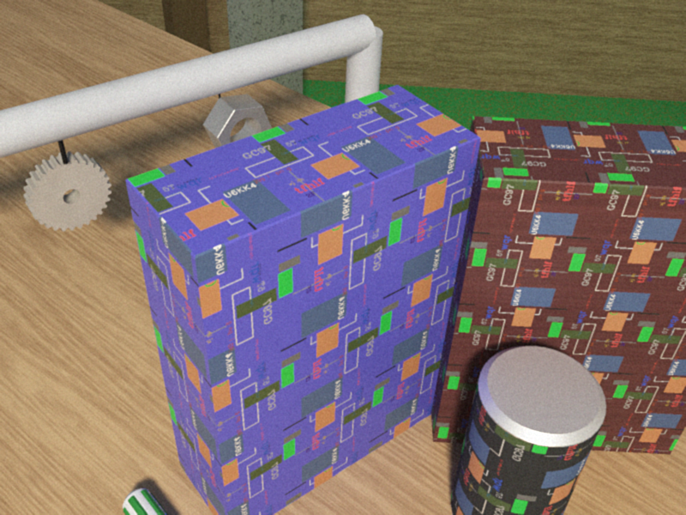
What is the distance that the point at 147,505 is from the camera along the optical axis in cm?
44.6

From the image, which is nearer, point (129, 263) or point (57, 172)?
point (57, 172)

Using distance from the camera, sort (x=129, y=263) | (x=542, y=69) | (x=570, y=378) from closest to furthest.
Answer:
1. (x=570, y=378)
2. (x=129, y=263)
3. (x=542, y=69)

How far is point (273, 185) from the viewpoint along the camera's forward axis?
0.34 m

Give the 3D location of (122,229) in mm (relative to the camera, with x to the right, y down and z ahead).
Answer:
(-196, -25, 666)

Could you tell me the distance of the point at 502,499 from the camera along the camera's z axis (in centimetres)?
40.8

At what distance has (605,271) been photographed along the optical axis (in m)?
0.40

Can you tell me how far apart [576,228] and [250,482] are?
0.23 m

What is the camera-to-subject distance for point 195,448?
431mm

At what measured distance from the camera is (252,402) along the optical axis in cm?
38.2

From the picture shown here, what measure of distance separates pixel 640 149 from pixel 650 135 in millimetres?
18

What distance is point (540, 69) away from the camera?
2.67m

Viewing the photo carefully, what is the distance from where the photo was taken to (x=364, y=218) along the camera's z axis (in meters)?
0.35

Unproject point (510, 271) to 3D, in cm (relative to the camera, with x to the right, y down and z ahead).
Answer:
(9.0, 0.8, 40.4)

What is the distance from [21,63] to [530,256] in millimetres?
727

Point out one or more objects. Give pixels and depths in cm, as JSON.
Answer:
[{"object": "box", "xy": [303, 292], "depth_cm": 35.7}, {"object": "can", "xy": [527, 434], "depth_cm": 37.1}, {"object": "nut", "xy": [232, 114], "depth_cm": 50.2}]

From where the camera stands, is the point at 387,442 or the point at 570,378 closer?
the point at 570,378

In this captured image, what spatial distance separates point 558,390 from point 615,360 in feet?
0.25
